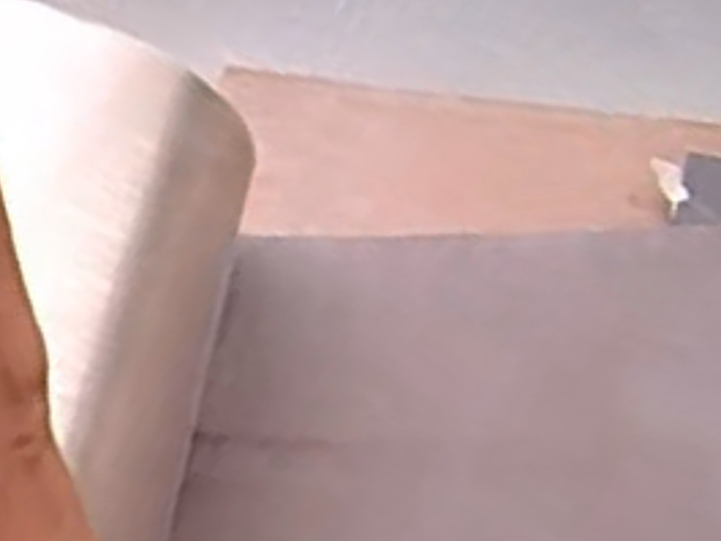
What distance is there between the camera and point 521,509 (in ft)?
1.868

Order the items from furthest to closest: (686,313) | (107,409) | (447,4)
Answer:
1. (447,4)
2. (686,313)
3. (107,409)

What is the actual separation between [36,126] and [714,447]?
0.845 ft

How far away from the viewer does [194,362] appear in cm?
56.3

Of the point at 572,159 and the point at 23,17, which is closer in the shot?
the point at 23,17

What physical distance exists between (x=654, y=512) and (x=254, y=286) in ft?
0.624

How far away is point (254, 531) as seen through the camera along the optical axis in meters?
0.588

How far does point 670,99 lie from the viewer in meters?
0.677

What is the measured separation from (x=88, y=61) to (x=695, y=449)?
251mm

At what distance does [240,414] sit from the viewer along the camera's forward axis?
2.017ft

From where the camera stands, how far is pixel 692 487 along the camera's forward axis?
21.83 inches

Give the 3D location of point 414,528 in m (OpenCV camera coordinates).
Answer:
(0.020, 0.093, 0.574)

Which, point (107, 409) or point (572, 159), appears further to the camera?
point (572, 159)

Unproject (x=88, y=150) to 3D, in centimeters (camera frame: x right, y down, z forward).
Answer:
(-8.9, -3.9, 53.4)

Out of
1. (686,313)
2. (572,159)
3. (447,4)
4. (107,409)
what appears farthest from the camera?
(447,4)

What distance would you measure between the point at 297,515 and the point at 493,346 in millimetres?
98

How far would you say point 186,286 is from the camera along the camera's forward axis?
55.9cm

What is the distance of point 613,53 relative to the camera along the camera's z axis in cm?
69.9

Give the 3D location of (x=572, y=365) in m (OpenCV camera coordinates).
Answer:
(0.080, 0.036, 0.597)

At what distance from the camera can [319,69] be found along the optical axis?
2.359 ft

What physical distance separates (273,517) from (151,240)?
0.383 feet

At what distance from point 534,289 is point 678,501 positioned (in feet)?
0.358

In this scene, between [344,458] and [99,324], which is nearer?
[99,324]
